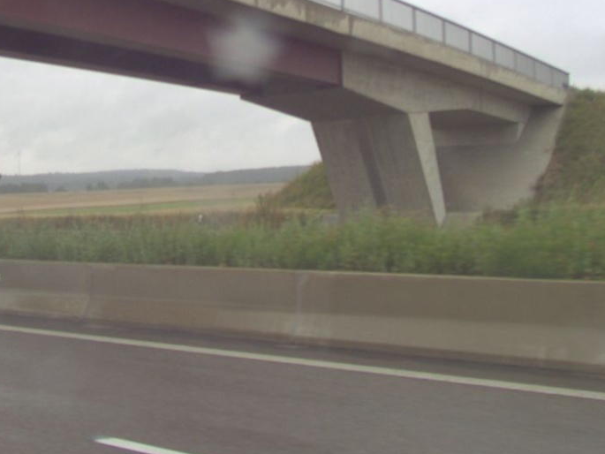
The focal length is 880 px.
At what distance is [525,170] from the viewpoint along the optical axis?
40.6 meters

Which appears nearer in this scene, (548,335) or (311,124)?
(548,335)

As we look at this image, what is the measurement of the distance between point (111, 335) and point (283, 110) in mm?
21309

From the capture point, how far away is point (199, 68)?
2737 centimetres

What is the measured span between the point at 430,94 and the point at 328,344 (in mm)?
25286

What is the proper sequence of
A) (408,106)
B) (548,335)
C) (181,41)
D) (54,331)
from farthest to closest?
(408,106) → (181,41) → (54,331) → (548,335)

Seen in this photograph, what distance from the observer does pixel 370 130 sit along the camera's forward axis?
33715mm

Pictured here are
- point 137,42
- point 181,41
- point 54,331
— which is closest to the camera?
point 54,331

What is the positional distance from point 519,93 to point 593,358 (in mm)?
32907

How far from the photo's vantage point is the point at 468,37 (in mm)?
34691

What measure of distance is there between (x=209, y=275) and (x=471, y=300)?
3.39 m

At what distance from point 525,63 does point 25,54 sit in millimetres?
24931

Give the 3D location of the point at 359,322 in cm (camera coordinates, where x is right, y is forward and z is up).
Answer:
(60, 1025, -105)

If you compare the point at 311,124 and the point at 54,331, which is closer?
the point at 54,331

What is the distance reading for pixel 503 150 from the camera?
4239cm

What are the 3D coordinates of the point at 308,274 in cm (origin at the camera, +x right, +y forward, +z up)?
(4, 1068, -55)

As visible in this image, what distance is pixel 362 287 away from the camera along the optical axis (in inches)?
407

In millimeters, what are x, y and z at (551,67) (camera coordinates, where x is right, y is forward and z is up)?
(11192, 43364, 7171)

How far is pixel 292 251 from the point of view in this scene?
10948mm

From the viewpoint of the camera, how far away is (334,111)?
32.8 m

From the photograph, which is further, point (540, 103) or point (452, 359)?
point (540, 103)

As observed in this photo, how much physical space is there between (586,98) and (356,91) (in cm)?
1827

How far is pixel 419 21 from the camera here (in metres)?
30.9
